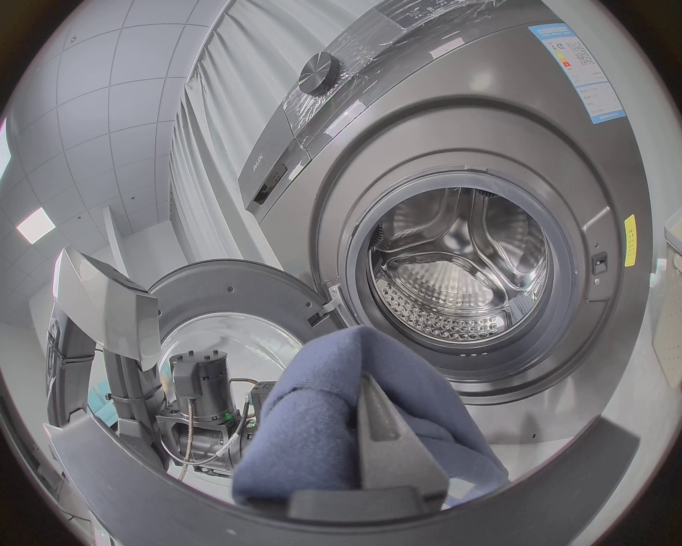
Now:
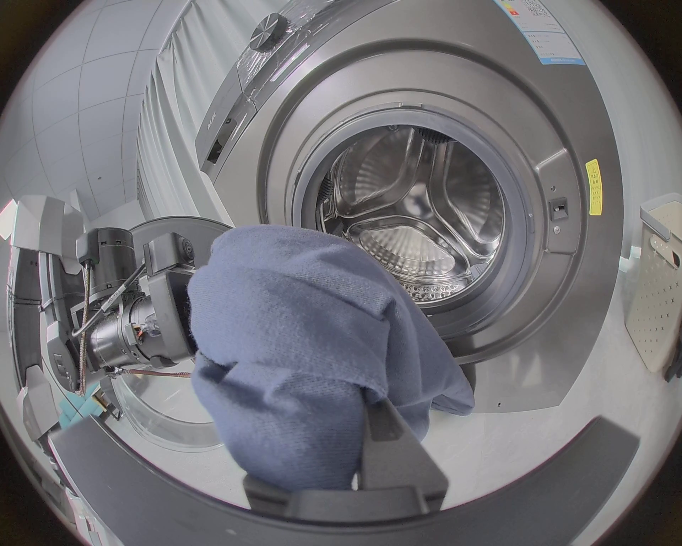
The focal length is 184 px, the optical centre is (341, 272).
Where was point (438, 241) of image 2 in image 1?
[476, 275]
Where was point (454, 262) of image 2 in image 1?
[492, 295]
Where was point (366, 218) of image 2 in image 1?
[404, 253]
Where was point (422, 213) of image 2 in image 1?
[460, 247]
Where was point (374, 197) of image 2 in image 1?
[414, 233]
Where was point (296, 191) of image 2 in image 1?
[352, 244]
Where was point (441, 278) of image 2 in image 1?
[479, 310]
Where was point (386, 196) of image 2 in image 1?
[425, 232]
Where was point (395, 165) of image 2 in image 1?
[434, 202]
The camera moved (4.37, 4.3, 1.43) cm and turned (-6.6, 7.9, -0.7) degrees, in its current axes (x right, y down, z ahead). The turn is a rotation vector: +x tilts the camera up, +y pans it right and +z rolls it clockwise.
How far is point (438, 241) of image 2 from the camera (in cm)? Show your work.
Match in image 1: (476, 275)
Lens distortion: too large to triangulate
Depth by eye ≈ 46.5 cm
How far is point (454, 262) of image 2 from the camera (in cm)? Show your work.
Match in image 1: (492, 295)
Lens distortion: too large to triangulate
Depth by eye ≈ 46.8 cm
